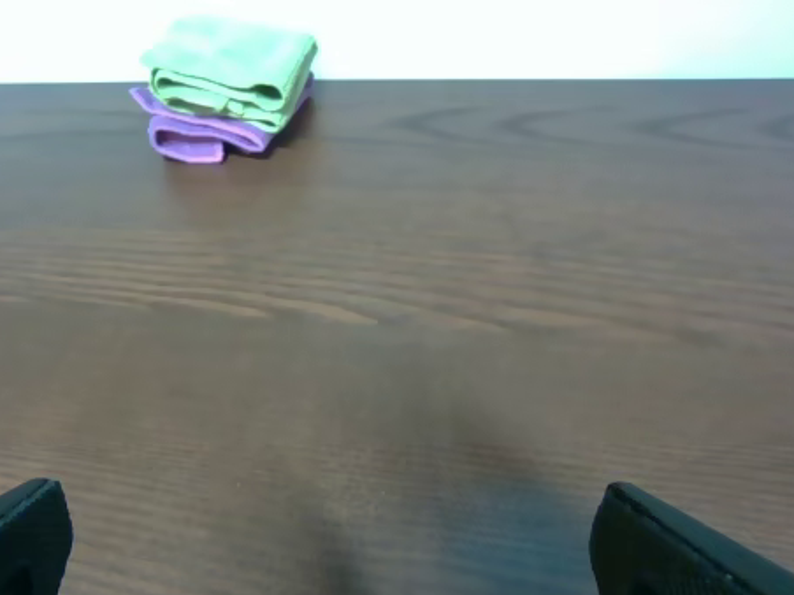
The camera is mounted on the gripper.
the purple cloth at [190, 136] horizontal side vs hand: left
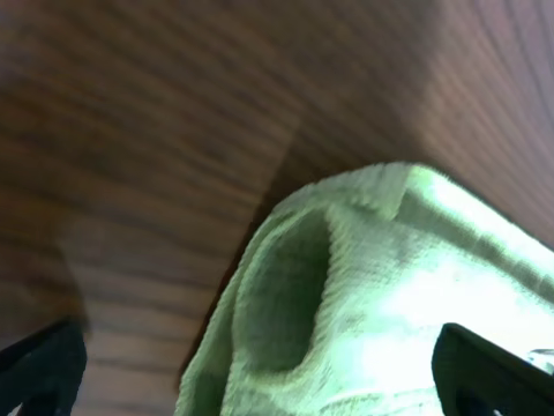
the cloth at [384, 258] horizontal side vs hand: right
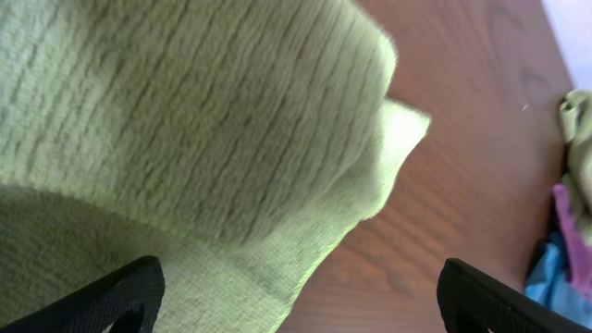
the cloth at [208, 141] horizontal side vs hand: left
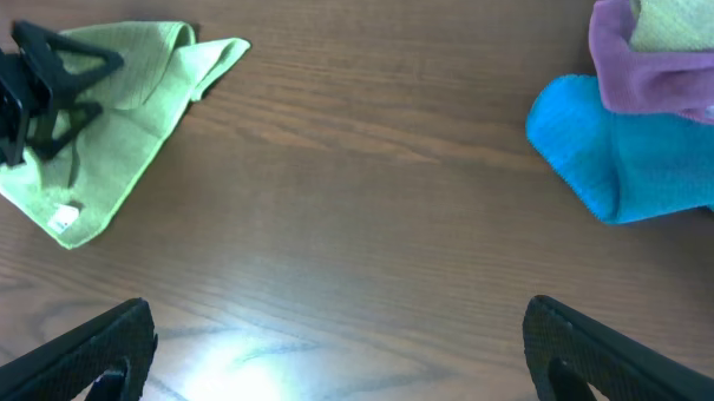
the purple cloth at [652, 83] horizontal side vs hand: right
